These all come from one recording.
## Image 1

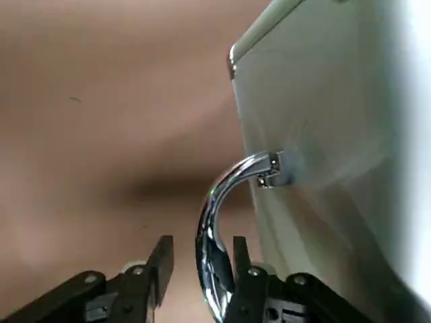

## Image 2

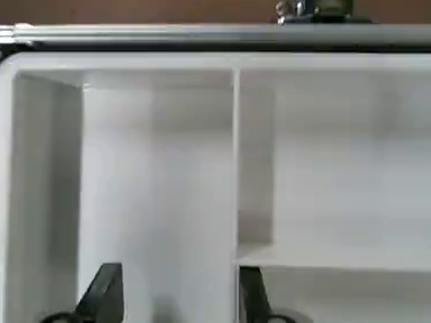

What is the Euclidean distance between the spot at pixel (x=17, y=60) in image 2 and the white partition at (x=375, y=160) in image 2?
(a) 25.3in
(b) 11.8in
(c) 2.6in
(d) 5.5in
(d)
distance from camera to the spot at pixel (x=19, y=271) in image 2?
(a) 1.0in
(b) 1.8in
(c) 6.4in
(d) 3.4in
(c)
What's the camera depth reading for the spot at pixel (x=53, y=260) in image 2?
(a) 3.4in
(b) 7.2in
(b)
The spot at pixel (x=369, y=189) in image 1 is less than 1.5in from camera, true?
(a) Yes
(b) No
(b)
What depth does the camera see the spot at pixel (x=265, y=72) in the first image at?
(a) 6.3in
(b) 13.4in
(a)
